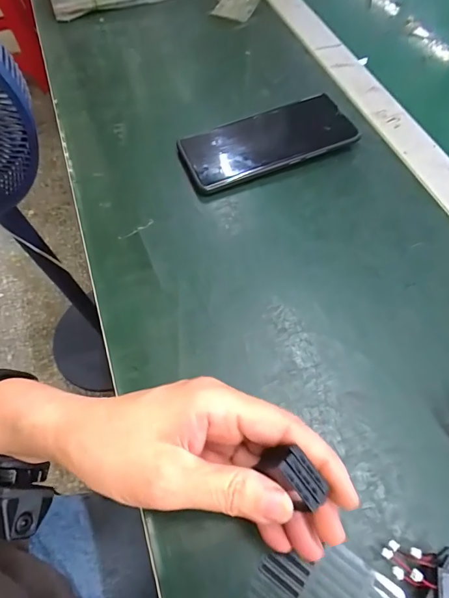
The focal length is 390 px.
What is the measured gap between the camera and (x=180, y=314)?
11.58 inches

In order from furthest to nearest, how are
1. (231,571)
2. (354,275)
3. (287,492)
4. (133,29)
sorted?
(133,29), (354,275), (231,571), (287,492)

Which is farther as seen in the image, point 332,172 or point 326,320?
point 332,172

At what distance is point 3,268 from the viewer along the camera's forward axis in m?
1.164

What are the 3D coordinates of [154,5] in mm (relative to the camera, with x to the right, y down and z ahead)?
(-94, -393, 517)

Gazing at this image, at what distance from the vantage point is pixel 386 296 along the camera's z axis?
292mm

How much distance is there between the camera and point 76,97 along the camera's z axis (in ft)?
1.380

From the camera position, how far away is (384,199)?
34.0 cm

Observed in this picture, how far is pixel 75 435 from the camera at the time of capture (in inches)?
7.42

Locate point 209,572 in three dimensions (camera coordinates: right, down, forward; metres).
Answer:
(-0.008, 0.152, 0.214)

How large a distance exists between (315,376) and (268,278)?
82mm

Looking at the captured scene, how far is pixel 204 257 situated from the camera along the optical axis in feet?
1.043

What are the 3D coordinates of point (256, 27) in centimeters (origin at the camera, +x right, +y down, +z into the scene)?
(3.9, -33.9, 48.1)

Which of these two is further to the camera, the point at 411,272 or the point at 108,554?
the point at 108,554

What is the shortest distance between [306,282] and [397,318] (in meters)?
0.071

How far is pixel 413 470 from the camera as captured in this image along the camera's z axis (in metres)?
0.235

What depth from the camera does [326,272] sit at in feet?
0.987

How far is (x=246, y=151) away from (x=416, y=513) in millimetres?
312

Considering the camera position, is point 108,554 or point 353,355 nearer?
point 353,355

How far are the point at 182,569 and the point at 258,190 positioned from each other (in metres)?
0.290

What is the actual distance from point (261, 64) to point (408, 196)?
237 mm

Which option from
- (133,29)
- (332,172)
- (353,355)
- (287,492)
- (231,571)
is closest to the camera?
(287,492)

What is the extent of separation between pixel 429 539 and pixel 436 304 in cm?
15.5
